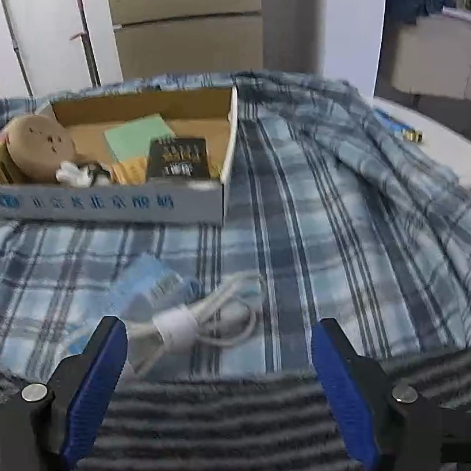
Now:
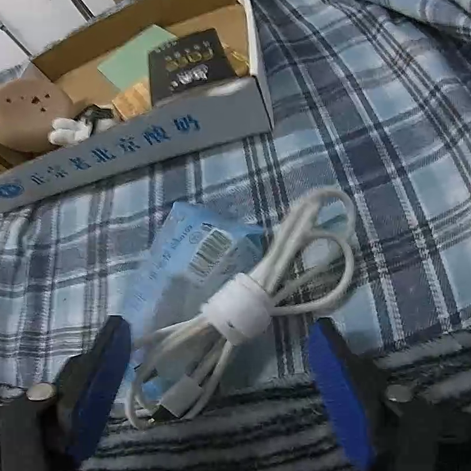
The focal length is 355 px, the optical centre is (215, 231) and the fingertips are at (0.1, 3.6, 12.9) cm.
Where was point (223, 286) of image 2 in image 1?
[171, 311]
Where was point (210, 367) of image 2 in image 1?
[142, 362]
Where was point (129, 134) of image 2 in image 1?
[121, 194]
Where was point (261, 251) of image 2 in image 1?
[196, 299]
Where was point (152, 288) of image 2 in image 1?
[117, 300]
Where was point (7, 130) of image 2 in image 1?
[23, 154]
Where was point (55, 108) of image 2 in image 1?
[63, 152]
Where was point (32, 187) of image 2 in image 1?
[30, 207]
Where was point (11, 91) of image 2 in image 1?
[35, 123]
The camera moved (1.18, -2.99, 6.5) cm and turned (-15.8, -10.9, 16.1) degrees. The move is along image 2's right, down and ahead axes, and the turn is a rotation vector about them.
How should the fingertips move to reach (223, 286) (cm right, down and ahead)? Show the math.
Same point in image 1: (171, 311)
Lens distortion: small
Without the rotation = (171, 311) rotated by (15.8, 10.9, -16.1) degrees = (248, 212)
Disparity in y = 212 − 286 = -74 px
Pixels from centre = 212 − 231 = -19 px
Depth = (focal length × move down − pixels from centre × move ahead) / disparity = (355 × (-2.99) − (-19) × 6.5) / (-74) = (-1061.45 − (-123.5)) / (-74) = -937.95 / (-74) = 12.7 cm
Right of the camera = (x − centre x) × depth / focal length = (223 − 215) × 12.7 / 355 = 0.3 cm
Down from the camera = (y − centre y) × depth / focal length = (286 − 231) × 12.7 / 355 = 2.0 cm
From the fingertips = (right, down, depth) − fingertips = (0.3, 2.0, 12.7) − (0.1, 3.6, 12.9) = (0.2, -1.6, -0.2) cm
Between the fingers? maybe
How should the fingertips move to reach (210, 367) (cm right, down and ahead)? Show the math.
Same point in image 1: (142, 362)
Lens distortion: large, but it has little effect on this depth
Without the rotation = (142, 362) rotated by (15.8, 10.9, -16.1) degrees = (235, 263)
Disparity in y = 263 − 367 = -104 px
Pixels from centre = 263 − 231 = 32 px
Depth = (focal length × move down − pixels from centre × move ahead) / disparity = (355 × (-2.99) − 32 × 6.5) / (-104) = (-1061.45 − 208) / (-104) = -1269.45 / (-104) = 12.2 cm
Right of the camera ≈ -0.2 cm
Down from the camera ≈ 4.9 cm
From the fingertips = (right, down, depth) − fingertips = (-0.2, 4.9, 12.2) − (0.1, 3.6, 12.9) = (-0.3, 1.3, -0.7) cm
Between the fingers? maybe
